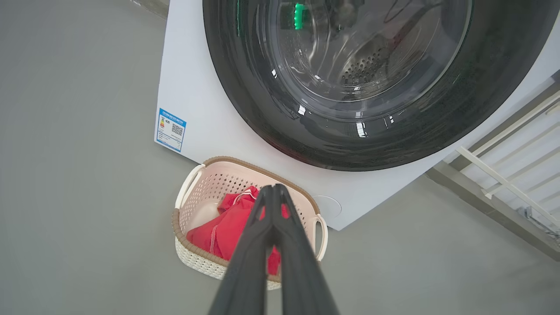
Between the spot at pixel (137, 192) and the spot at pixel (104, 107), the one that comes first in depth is the spot at pixel (137, 192).
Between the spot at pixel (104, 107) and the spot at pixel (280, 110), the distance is 480 mm.
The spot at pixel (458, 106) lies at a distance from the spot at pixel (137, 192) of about 606 mm.
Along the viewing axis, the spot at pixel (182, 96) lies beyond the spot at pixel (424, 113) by 80 mm.
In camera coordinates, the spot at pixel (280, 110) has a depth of 384 mm.
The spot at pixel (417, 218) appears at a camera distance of 867 mm.
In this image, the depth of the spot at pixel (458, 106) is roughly 316 mm.
